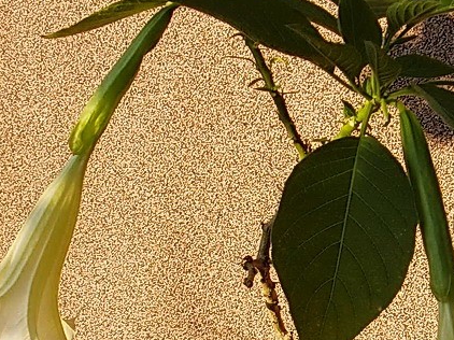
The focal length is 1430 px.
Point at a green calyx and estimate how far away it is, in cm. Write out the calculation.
Location: (429, 210)
Endpoints: (399, 102), (451, 300)
Size in pixels = sqrt((451 - 399)^2 + (300 - 102)^2) = 205 px
Physical size: about 11.0 cm
Distance from the camera = focal length * physical size / size in pixels = 1430 * 11.0 / 205 = 76.7 cm
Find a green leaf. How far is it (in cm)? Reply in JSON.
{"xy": [342, 242], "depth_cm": 78.8}
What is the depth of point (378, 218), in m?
0.79
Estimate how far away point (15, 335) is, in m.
0.80
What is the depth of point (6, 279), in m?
0.80
